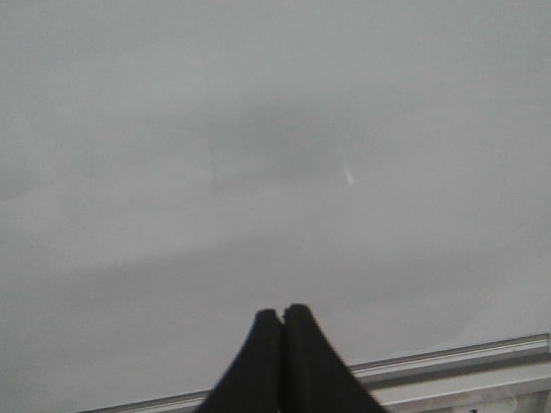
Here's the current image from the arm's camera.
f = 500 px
Of pixel 343,92 and pixel 229,250, the one in front from the camera's view is pixel 343,92.
Pixel 360,107 appears at a camera distance of 7.9 inches.
Between pixel 474,9 and pixel 356,395, the lens is nearest to pixel 356,395.
Along the camera's viewing axis, pixel 91,51 is 7.1 inches out.
